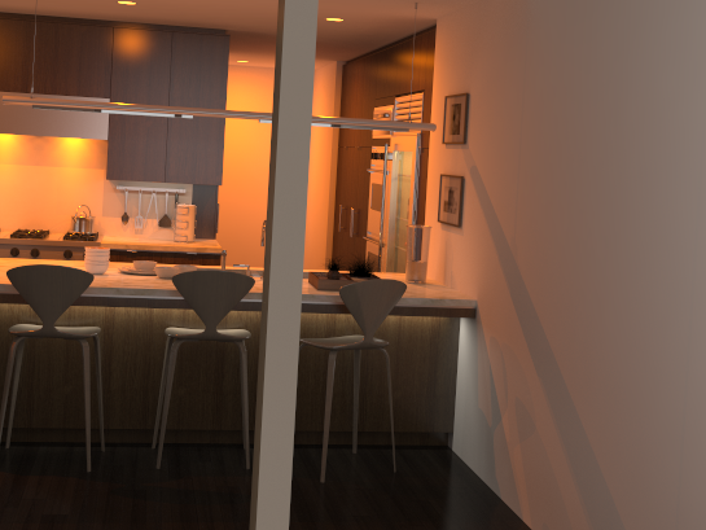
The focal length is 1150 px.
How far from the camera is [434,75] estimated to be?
745cm

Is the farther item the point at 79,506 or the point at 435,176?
the point at 435,176

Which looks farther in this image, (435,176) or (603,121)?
(435,176)

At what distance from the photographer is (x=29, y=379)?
625cm

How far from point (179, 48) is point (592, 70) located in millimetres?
4753

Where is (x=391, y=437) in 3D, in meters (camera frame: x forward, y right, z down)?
(6.75, 0.23, 1.00)

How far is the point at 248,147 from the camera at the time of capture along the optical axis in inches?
504

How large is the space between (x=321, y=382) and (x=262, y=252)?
21.4 feet

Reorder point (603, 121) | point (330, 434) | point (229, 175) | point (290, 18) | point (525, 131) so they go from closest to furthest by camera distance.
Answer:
point (290, 18)
point (603, 121)
point (525, 131)
point (330, 434)
point (229, 175)

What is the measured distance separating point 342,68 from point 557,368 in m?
6.71

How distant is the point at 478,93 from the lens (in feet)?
21.1

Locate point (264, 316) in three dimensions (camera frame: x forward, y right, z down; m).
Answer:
(2.28, -0.17, 0.10)

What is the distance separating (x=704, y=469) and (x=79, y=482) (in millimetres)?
3164

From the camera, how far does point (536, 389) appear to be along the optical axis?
17.5ft

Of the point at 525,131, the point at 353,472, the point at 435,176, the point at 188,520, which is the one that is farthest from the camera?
the point at 435,176

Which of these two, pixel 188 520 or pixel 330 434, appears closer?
pixel 188 520

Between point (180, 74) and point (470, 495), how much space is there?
443cm

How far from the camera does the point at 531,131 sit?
552 centimetres

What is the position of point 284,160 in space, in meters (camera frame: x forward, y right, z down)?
(2.19, -0.13, -0.20)

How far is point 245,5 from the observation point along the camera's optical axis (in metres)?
7.34

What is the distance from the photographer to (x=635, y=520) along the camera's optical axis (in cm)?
426

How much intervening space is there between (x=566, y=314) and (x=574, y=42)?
1.19 m

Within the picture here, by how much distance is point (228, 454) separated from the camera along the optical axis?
6362 millimetres
